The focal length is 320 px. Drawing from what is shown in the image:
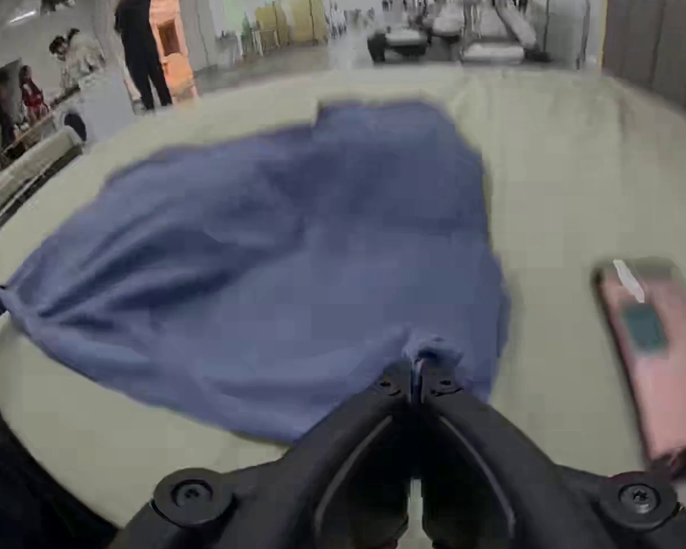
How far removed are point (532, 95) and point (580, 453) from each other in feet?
2.146

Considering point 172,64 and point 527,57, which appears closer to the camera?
point 527,57

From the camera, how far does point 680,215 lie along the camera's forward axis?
7.61 inches

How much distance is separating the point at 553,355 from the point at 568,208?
0.165 meters

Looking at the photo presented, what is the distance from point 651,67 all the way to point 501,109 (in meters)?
0.542

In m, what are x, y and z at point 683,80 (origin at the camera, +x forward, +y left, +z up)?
(0.312, -0.724, 0.414)

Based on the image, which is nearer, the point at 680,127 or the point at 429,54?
the point at 680,127

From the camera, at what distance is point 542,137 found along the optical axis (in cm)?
35.1

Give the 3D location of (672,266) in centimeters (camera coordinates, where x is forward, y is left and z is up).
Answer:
(16.3, -26.5, -0.4)

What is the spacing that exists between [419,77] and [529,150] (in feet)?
1.659

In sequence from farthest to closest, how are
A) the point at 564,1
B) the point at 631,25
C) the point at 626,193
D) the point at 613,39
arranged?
the point at 564,1, the point at 613,39, the point at 631,25, the point at 626,193

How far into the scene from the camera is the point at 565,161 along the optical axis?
0.979ft

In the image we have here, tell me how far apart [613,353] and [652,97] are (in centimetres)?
82.4

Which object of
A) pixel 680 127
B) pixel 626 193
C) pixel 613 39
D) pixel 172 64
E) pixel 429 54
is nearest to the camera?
pixel 626 193

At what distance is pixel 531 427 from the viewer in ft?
0.444

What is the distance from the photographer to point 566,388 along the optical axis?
0.141 m

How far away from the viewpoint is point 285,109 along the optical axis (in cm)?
61.8

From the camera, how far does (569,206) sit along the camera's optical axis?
0.243 m

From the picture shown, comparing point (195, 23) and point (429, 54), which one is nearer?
point (429, 54)

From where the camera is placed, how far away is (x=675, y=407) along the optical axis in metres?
0.100

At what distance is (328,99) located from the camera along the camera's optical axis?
0.628 m

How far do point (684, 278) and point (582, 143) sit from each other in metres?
0.262

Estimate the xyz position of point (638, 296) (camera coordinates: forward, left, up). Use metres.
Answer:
(0.155, -0.201, -0.024)
